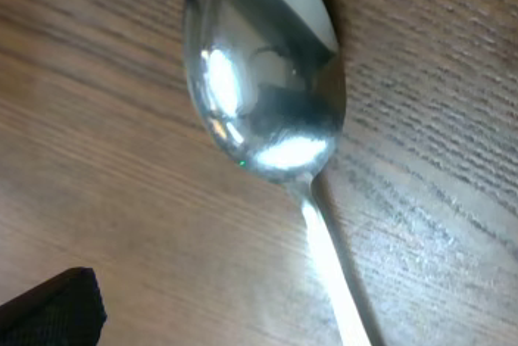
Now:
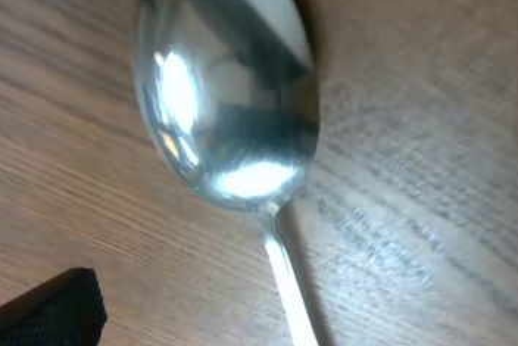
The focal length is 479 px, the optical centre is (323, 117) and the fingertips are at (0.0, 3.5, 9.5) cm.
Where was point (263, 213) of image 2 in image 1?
[299, 183]
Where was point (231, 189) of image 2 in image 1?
[272, 162]
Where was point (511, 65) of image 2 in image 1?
[514, 39]
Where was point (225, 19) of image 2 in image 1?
[260, 14]
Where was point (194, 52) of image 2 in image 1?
[235, 44]
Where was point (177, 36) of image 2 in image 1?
[219, 30]
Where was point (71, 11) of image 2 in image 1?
[128, 14]
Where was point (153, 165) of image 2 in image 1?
[202, 147]
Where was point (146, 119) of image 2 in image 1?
[196, 108]
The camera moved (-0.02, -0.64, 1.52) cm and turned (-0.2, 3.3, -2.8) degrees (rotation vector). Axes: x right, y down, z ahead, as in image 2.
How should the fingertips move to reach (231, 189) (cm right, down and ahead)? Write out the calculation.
Same point in image 1: (272, 162)
Lens distortion: small
Corrected for the turn = (272, 162) rotated by (0.2, -3.3, 2.8) degrees = (242, 157)
Shift in y = 157 - 189 = -32 px
Pixels from centre = 157 - 117 = 40 px
Depth = (focal length * move down - pixels from centre * move ahead) / shift = (479 * (-0.64) - 40 * 1.52) / (-32) = (-306.56 - 60.8) / (-32) = -367.36 / (-32) = 11.5 cm
Right of the camera = (x - centre x) * depth / focal length = (231 - 323) * 11.5 / 479 = -2.2 cm
Down from the camera = (y - centre y) * depth / focal length = (189 - 117) * 11.5 / 479 = 1.7 cm
From the fingertips = (right, down, depth) - fingertips = (-2.2, 1.7, 11.5) - (0.0, 3.5, 9.5) = (-2.2, -1.8, 2.0) cm
If I closed now, would that point be between the fingertips? no
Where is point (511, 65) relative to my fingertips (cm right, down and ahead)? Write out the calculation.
Same point in image 1: (514, 39)
Lens distortion: small
Corrected for the turn = (514, 39) rotated by (0.2, -3.3, 2.8) degrees = (486, 48)
Shift in x = 486 - 511 = -25 px
Pixels from centre = 486 - 323 = 163 px
Depth = (focal length * move right - pixels from centre * move ahead) / shift = (479 * (-0.02) - 163 * 1.52) / (-25) = (-9.58 - 247.76) / (-25) = -257.34 / (-25) = 10.3 cm
Right of the camera = (x - centre x) * depth / focal length = (511 - 323) * 10.3 / 479 = 4.0 cm
Down from the camera = (y - centre y) * depth / focal length = (65 - 117) * 10.3 / 479 = -1.1 cm
From the fingertips = (right, down, depth) - fingertips = (4.0, -1.1, 10.3) - (0.0, 3.5, 9.5) = (4.0, -4.6, 0.8) cm
If I closed now, would that point be between the fingertips? no
